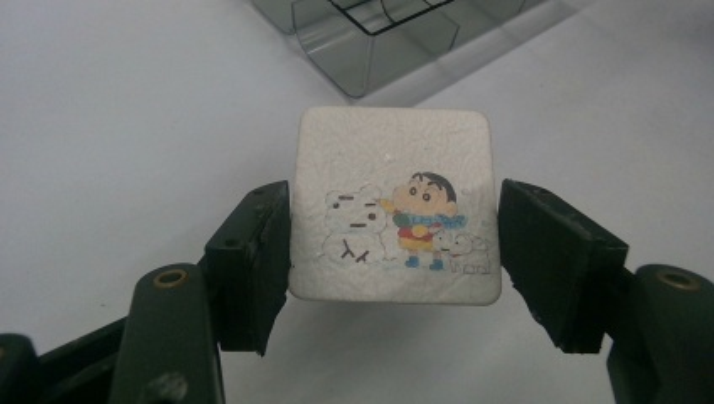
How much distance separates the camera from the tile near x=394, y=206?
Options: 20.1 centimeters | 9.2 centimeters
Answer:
9.2 centimeters
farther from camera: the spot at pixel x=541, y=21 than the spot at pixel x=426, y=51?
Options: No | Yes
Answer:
Yes
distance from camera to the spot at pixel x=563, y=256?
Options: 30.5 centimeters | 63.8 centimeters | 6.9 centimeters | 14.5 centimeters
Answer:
6.9 centimeters
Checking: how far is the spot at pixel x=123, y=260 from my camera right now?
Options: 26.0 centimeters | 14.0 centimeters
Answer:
14.0 centimeters
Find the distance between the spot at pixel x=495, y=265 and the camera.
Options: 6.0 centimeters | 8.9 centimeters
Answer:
8.9 centimeters
